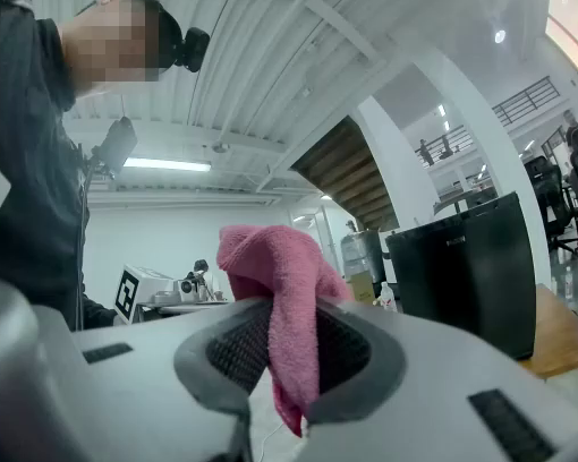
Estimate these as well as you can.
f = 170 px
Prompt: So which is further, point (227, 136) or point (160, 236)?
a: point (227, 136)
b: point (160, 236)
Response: b

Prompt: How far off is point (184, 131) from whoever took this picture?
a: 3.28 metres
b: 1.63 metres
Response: b

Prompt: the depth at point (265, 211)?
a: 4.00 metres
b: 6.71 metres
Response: a

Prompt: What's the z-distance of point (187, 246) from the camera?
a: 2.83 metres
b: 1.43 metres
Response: a

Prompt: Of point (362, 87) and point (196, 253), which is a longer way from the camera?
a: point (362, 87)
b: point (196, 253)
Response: b

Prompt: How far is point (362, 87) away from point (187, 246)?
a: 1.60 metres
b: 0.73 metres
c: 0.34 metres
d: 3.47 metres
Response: d

